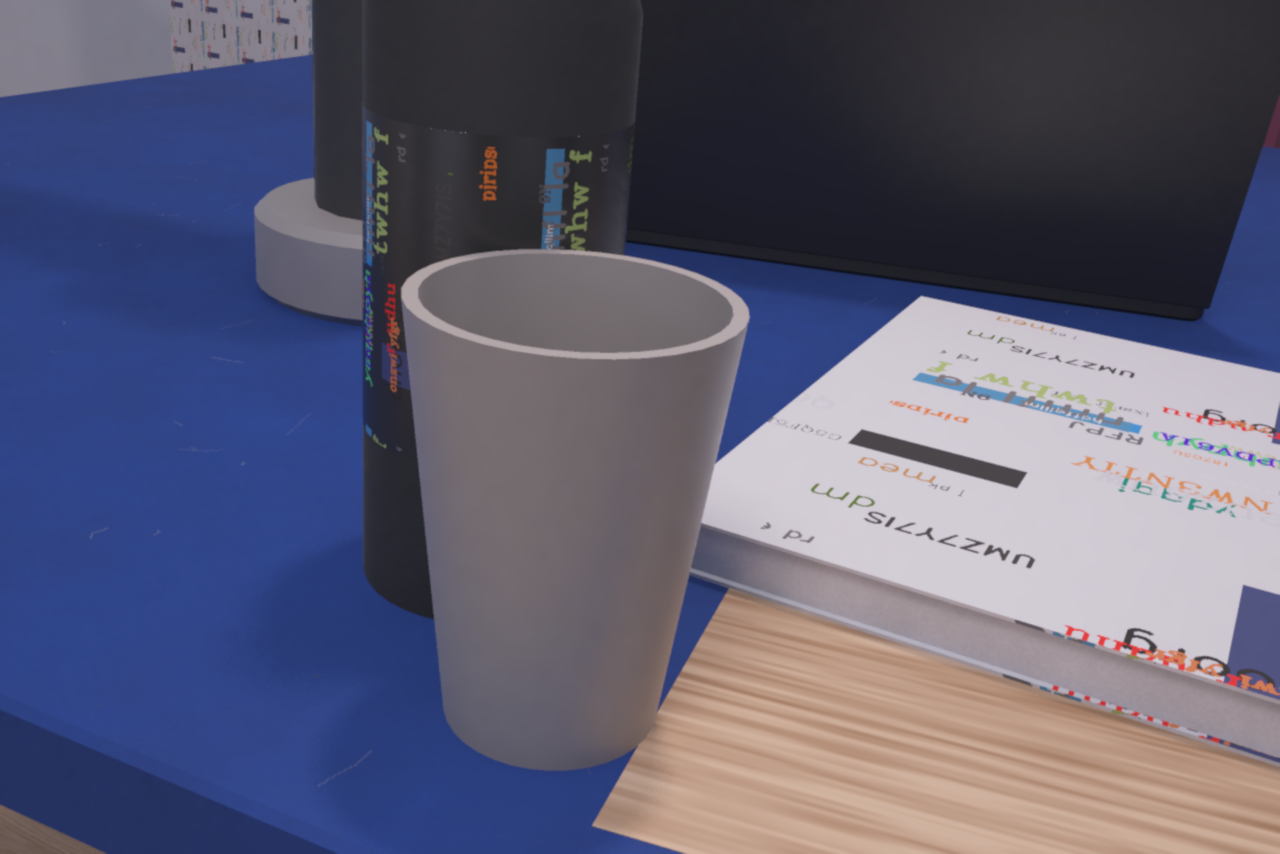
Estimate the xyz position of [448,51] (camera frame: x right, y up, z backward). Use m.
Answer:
(-0.038, 0.074, -0.261)

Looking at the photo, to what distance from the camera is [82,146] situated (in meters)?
0.725

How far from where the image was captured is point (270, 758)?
0.857ft

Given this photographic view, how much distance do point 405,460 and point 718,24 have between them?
0.328 m

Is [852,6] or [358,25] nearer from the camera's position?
[358,25]

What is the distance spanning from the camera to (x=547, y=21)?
26.0cm

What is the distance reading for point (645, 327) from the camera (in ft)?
0.910

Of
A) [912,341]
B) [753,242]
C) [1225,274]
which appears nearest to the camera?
[912,341]

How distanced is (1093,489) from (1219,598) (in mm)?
60

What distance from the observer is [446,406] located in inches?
9.20

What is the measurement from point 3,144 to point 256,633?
0.526m

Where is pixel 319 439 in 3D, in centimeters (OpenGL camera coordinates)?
(-9.7, -0.4, -40.0)

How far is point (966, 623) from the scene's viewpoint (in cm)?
31.1

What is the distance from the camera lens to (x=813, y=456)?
379 millimetres

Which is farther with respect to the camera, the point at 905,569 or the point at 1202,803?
the point at 905,569

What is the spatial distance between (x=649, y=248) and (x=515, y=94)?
1.199 feet

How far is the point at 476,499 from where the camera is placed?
0.238 m

